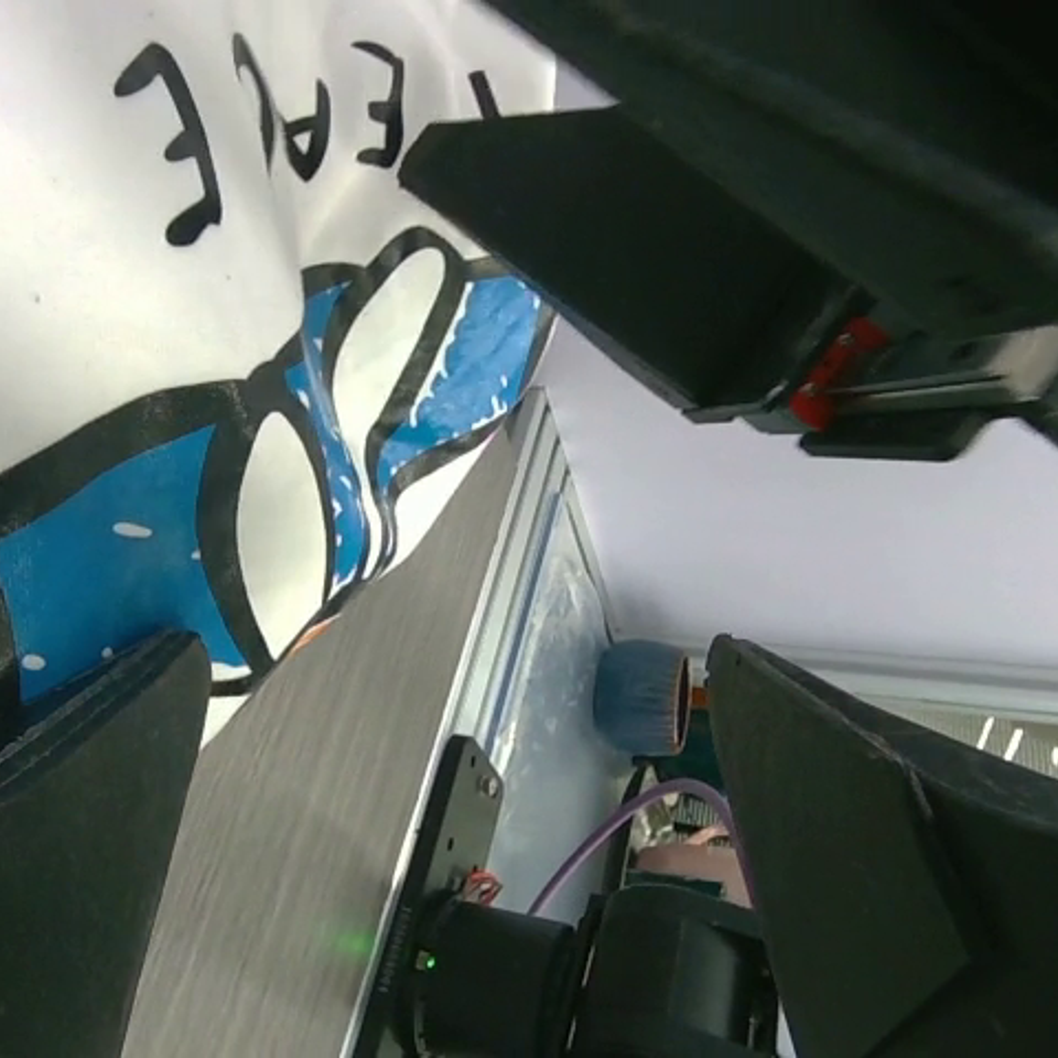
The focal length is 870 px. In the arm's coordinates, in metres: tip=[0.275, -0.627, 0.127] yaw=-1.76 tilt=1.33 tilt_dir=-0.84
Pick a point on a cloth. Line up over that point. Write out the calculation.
Cloth: pixel (131, 362)
Spot straight below the gripper: (263, 630)
Offset right in the image ≈ -0.044 m
Offset up in the image ≈ 0.043 m
Image right, in the arm's axes = (cos(yaw), sin(yaw)) = (cos(-1.76), sin(-1.76)) = (-0.188, -0.982)
Image up, in the arm's axes = (-sin(yaw), cos(yaw)) = (0.982, -0.188)
Move = offset right × image right + offset up × image up = -0.044 × (-0.188, -0.982) + 0.043 × (0.982, -0.188) = (0.050, 0.035) m
New position = tip + move = (0.275, -0.627) + (0.050, 0.035) = (0.325, -0.592) m
Length of the move = √(0.050² + 0.035²) = 0.061 m
Lined up before the move (within 0.02 m)? 0.061 ≥ 0.02, so no
